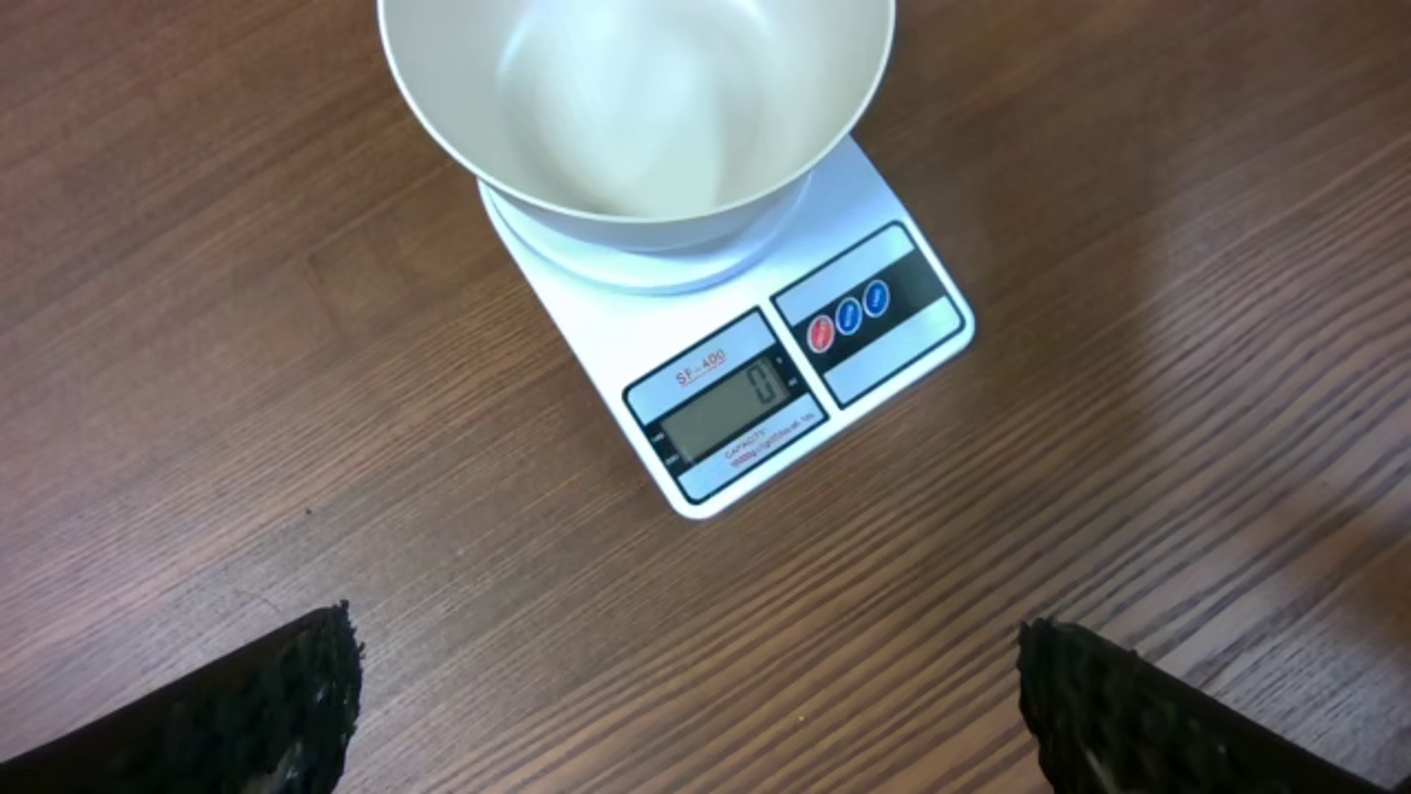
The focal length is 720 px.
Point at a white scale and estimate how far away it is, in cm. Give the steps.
Location: (746, 340)
Opposite edges: (580, 363), (879, 175)
Size in the image = sqrt((879 - 580)^2 + (363 - 175)^2) = 353 px
Real size ≈ 15.1 cm
Depth = focal length * real size / size in the image = 720 * 15.1 / 353 = 30.8 cm
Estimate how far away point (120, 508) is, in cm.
29.2
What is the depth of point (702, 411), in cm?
29.0
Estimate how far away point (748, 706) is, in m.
0.29
